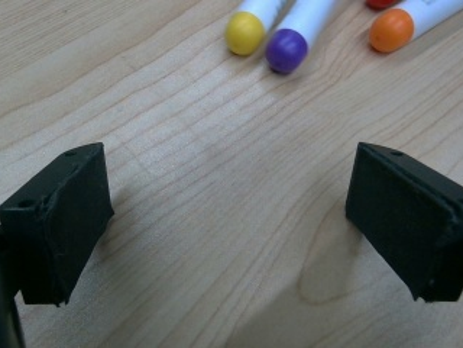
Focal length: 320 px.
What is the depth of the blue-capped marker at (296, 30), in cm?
11.8
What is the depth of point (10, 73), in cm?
12.3
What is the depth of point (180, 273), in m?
0.093
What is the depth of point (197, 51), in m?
0.128
